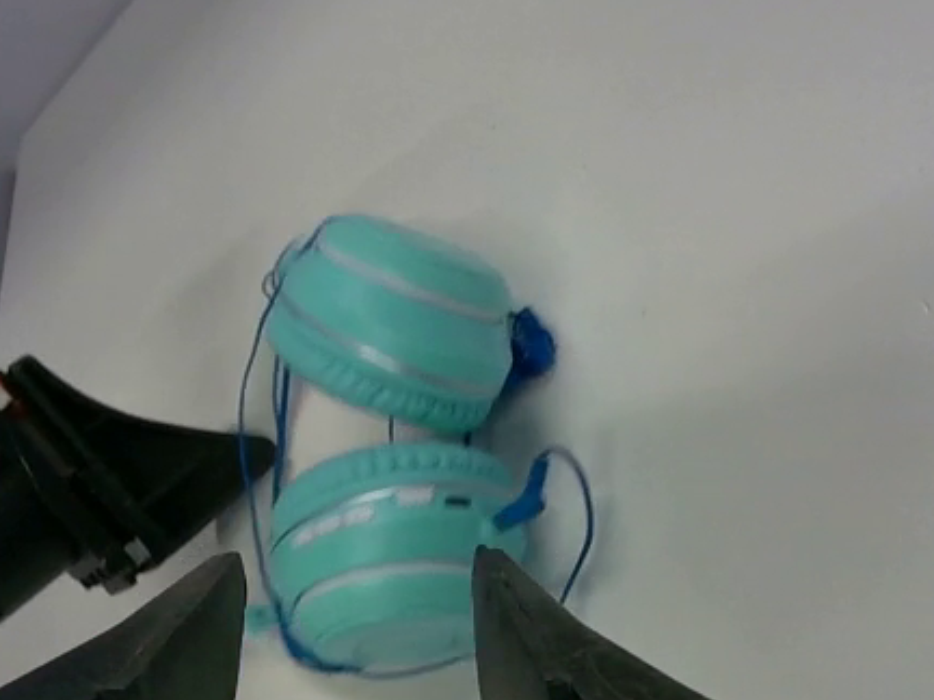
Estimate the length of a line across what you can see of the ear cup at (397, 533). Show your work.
Actual span ≈ 7.2 cm
Endpoints: (397, 446), (397, 668)
Span in the image = 668 − 446 = 222 px
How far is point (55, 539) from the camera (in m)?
0.330
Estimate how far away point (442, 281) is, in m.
0.265
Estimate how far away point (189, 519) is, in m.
0.366
